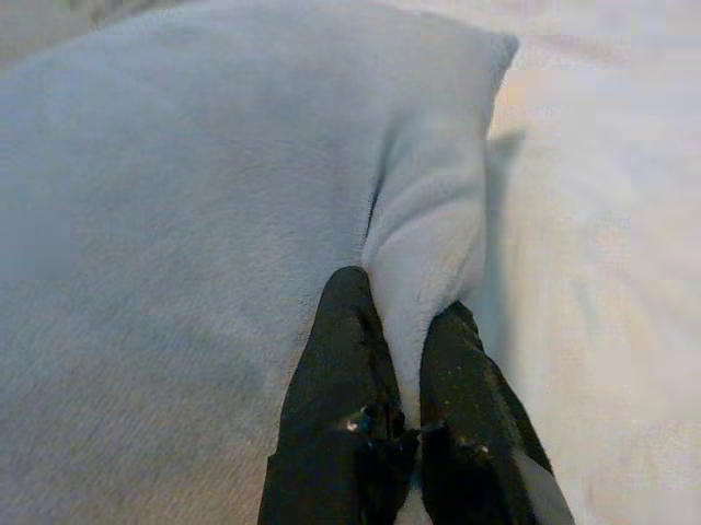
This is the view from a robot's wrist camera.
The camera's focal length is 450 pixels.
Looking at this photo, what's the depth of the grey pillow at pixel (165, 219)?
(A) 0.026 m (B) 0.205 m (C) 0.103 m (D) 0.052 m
(C)
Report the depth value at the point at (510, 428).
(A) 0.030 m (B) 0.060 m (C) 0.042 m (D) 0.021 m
(B)
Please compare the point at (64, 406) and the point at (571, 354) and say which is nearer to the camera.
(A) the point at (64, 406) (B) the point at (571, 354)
(A)
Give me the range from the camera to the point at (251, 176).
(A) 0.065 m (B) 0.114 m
(B)
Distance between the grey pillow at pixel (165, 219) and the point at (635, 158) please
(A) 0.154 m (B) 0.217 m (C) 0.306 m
(C)
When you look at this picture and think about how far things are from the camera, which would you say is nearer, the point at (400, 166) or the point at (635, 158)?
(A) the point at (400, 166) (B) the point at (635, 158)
(A)
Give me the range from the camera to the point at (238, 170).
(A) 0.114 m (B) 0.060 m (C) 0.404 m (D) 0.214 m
(A)
